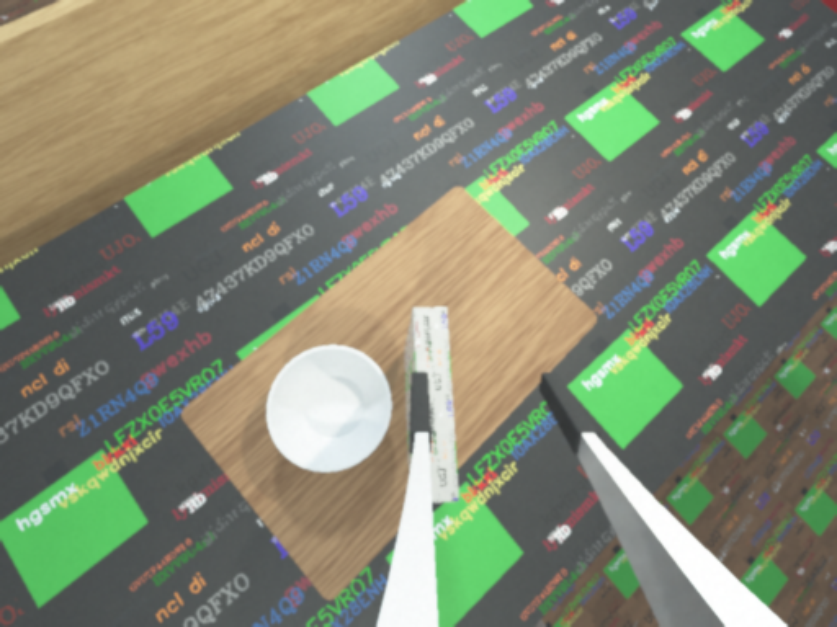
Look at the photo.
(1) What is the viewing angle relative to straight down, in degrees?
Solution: 15 degrees
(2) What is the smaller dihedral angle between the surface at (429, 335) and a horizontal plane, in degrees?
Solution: 0 degrees
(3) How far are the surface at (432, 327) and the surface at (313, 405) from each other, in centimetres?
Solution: 22 centimetres
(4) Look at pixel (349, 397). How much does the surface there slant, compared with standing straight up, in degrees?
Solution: 90 degrees
